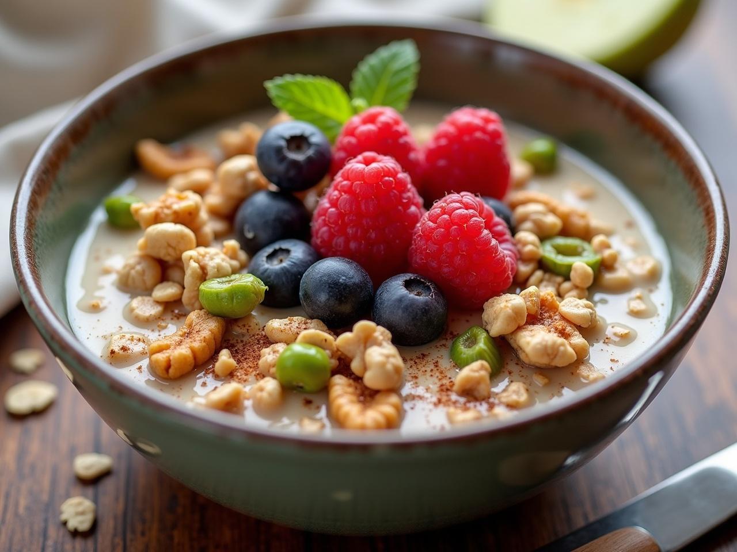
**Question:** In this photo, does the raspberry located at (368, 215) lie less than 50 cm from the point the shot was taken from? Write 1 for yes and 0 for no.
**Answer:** 1

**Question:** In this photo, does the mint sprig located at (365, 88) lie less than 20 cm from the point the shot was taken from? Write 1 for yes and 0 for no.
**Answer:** 0

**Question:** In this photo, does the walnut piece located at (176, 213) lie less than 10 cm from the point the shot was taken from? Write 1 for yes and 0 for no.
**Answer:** 0

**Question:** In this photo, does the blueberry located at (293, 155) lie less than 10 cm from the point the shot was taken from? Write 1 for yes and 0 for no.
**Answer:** 0

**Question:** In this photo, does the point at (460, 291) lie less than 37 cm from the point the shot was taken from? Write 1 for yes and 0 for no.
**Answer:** 1

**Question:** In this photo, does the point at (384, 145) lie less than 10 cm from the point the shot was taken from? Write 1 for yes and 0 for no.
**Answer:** 0

